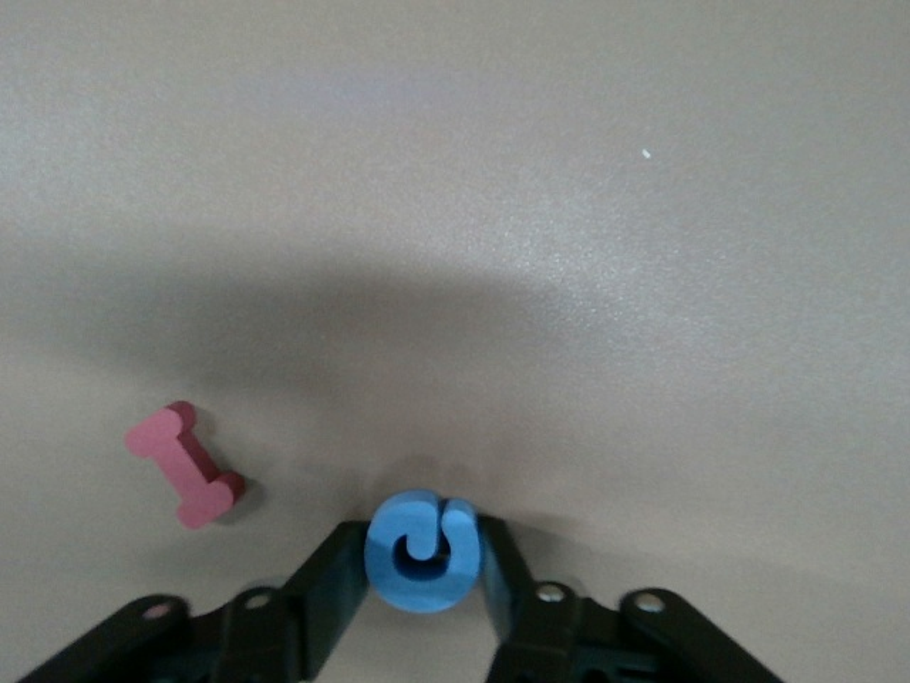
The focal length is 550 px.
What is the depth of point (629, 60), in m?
0.136
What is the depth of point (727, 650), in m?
0.095
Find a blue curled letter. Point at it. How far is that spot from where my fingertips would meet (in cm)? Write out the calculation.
Where the fingertips would meet: pixel (421, 544), depth ≈ 16.4 cm
Blue curled letter: pixel (421, 569), depth ≈ 13.9 cm
Ahead = object depth − fingertip depth = 13.9 − 16.4 = -2.5 cm
Right of the fingertips ≈ 0.2 cm
Down from the fingertips ≈ -0.3 cm
Straight-line distance = √(ahead² + right² + down²) = √((-2.5)² + 0.2² + (-0.3)²) = 2.5 cm
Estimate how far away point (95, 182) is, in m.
0.139
